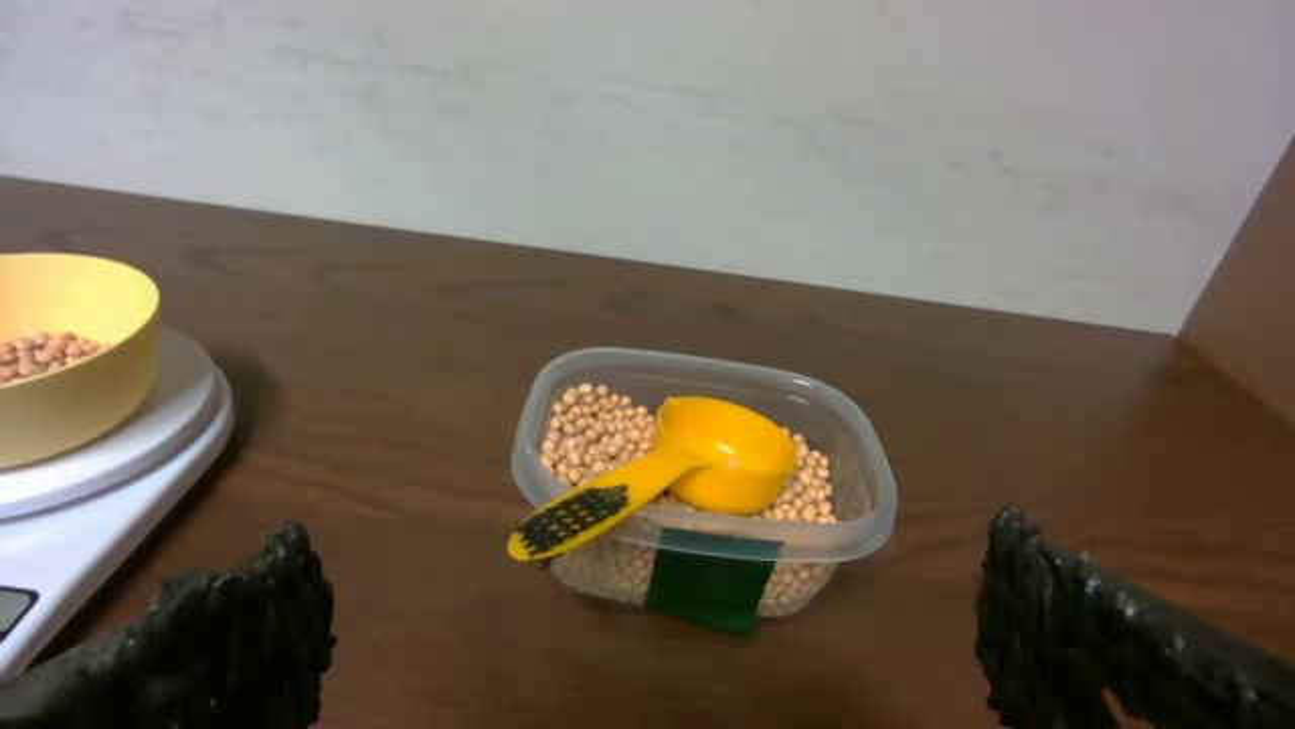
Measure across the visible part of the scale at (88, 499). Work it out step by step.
Actual size ≈ 4.8 cm
Opposite edges: (44, 461), (137, 546)
Apparent size = √((137 − 44)² + (546 − 461)²) = 126 px
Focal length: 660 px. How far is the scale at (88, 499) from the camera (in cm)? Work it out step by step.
Depth = focal length × actual size ÷ apparent size = 660 × 4.8 ÷ 126 = 25.1 cm
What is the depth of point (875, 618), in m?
0.299
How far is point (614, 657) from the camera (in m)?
0.267
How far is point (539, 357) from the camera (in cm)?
45.3
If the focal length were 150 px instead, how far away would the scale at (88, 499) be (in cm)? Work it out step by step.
Depth = focal length × actual size ÷ apparent size = 150 × 4.8 ÷ 126 = 5.7 cm
